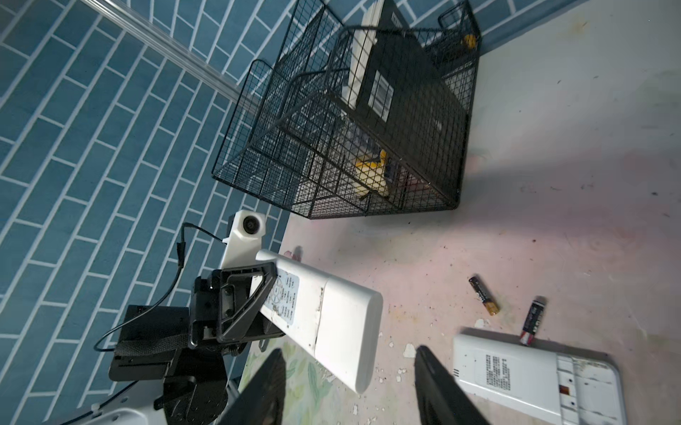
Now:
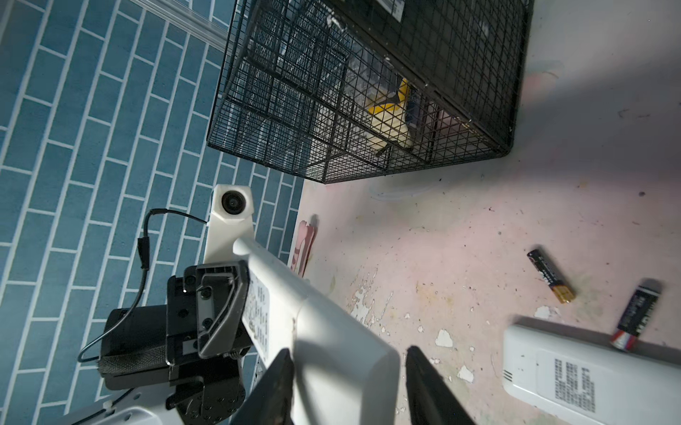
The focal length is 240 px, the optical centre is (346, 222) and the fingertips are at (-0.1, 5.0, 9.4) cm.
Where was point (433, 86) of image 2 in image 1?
[405, 160]
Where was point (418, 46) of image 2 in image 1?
[396, 135]
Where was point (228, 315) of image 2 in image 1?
[255, 302]
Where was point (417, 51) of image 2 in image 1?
[396, 138]
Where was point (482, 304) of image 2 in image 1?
[438, 320]
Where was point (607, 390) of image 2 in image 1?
[517, 373]
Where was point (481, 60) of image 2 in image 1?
[437, 145]
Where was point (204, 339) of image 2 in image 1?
[227, 324]
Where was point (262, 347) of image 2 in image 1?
[286, 318]
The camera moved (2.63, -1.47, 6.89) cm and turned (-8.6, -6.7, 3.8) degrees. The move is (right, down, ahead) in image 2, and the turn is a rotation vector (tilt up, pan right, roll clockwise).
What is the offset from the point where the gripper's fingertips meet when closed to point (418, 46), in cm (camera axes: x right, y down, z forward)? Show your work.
Match in image 1: (396, 135)
Lens distortion: small
Without the rotation = (396, 135) rotated by (8.6, 6.7, -3.8) degrees = (423, 83)
Shift in y = 83 - 46 = 37 px
Pixels from centre = 83 - 222 = -139 px
Depth = (focal length · move down - pixels from centre · move ahead) / shift = (240 · (-1.47) - (-139) · 6.89) / 37 = (-352.8 - (-957.71)) / 37 = 604.91 / 37 = 16.3 cm
Right of the camera ≈ 4.9 cm
Down from the camera ≈ -11.2 cm
Offset = (right, down, depth) - fingertips = (4.9, -11.2, 16.3) - (-0.1, 5.0, 9.4) = (5.0, -16.2, 6.9) cm
Is that point where the fingertips would close? no
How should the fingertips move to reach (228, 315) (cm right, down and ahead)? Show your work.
Match in image 1: (255, 302)
Lens distortion: small
Without the rotation = (255, 302) rotated by (8.6, 6.7, -3.8) degrees = (293, 266)
Shift in x = 293 - 228 = 65 px
Pixels from centre = 293 - 346 = -53 px
Depth = (focal length · move right - pixels from centre · move ahead) / shift = (240 · 2.63 - (-53) · 6.89) / 65 = (631.2 - (-365.17)) / 65 = 996.37 / 65 = 15.3 cm
Right of the camera ≈ -7.5 cm
Down from the camera ≈ 5.6 cm
Offset = (right, down, depth) - fingertips = (-7.5, 5.6, 15.3) - (-0.1, 5.0, 9.4) = (-7.4, 0.6, 5.9) cm
Is that point where the fingertips would close? no
